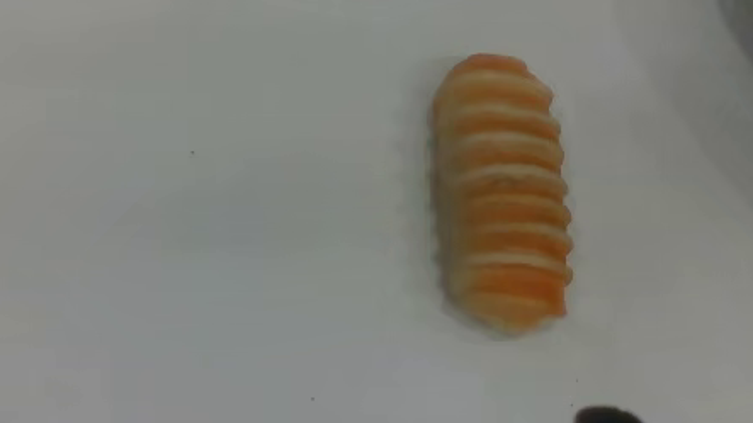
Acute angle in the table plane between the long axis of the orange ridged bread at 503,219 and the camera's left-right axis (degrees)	88
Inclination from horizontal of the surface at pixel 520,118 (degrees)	13
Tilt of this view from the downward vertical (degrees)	28
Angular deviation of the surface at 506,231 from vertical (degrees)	80
